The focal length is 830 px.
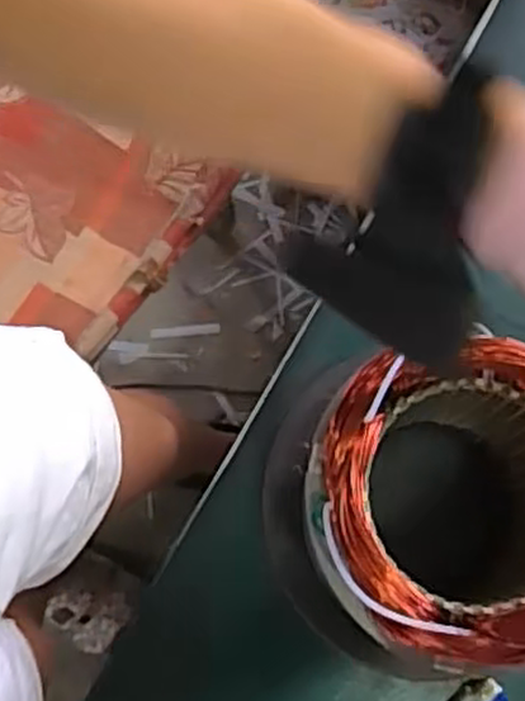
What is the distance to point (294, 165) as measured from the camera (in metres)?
0.274

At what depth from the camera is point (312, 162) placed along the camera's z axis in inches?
10.67

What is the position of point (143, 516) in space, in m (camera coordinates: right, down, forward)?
(-0.169, 0.231, 1.250)

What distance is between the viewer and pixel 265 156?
279 mm

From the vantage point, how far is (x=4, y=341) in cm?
62.6

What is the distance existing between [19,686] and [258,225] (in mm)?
862

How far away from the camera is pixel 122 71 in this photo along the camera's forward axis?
0.264m

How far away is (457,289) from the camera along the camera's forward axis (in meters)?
0.272

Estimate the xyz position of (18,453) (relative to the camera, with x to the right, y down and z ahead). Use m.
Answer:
(-0.158, 0.063, 0.562)

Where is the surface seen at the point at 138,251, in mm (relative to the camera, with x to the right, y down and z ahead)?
(-120, -101, 815)

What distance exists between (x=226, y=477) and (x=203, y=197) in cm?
37.7

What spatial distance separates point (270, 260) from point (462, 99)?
1.099m

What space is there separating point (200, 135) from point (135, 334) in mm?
1036

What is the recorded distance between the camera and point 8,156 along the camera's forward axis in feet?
2.632

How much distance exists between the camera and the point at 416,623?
0.365 meters

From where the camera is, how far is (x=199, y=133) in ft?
0.917

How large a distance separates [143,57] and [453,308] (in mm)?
131
